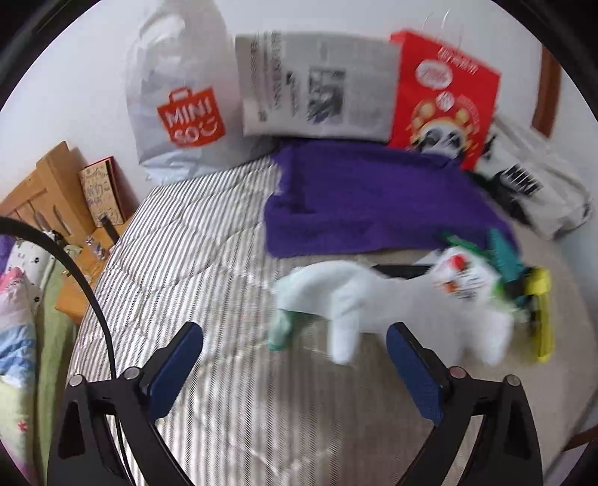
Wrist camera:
Query: Say whether point (377, 345) is located less than 30 cm from the camera that shot this. Return a boolean.
Result: true
Query: Say whether point (170, 110) is located less than 40 cm from the camera that shot this. Return a boolean.
Result: true
Query: Say whether point (298, 191) is located less than 44 cm from the camera that shot this. Return a boolean.
Result: true
Query: Say whether point (238, 282) is located less than 38 cm from the camera that shot this. Return a boolean.
Result: true
Query: Say whether point (425, 209) is located less than 10 cm from the camera that shot this. Return a boolean.
Result: false
Query: Say whether point (328, 164) is located less than 70 cm from the camera that shot this. Return a boolean.
Result: true
Query: What depth does the camera see point (432, 285) at? Tell me briefly.
Result: Roughly 17.5 cm.
